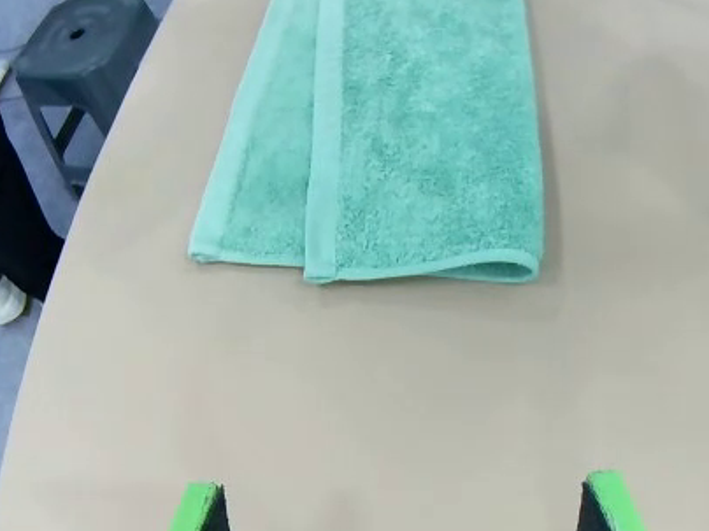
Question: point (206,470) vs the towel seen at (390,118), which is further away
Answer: towel seen at (390,118)

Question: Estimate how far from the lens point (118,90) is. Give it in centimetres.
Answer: 119.6

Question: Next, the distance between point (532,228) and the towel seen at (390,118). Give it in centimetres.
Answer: 11.6

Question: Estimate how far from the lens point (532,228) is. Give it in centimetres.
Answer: 34.9

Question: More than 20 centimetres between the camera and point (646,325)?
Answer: Yes

